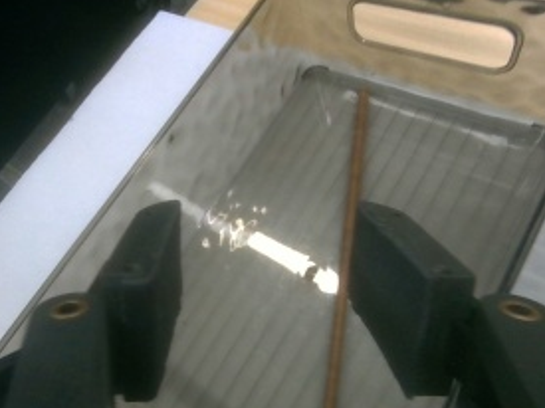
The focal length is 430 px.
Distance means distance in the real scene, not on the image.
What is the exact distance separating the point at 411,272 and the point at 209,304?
6.83 inches

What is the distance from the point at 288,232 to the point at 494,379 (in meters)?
0.18

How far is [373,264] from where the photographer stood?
0.300 feet

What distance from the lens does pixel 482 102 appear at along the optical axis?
0.25 metres

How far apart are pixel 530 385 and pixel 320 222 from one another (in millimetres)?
188

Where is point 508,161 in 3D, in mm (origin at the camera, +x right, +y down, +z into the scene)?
(121, -22, 236)

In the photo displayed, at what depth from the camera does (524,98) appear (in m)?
0.23

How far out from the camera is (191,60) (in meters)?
0.33

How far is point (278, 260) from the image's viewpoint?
23.8 cm

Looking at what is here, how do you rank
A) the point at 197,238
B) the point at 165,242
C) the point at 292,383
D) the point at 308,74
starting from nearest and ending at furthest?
the point at 165,242 < the point at 292,383 < the point at 197,238 < the point at 308,74

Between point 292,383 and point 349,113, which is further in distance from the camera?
point 349,113

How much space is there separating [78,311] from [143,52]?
324 millimetres

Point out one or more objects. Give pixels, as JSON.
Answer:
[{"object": "thin brown wooden chopstick", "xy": [343, 264]}]

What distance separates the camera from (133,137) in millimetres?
307

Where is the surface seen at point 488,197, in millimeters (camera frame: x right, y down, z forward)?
(108, -3, 230)

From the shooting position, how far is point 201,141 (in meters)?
0.23

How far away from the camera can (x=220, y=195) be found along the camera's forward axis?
0.27m
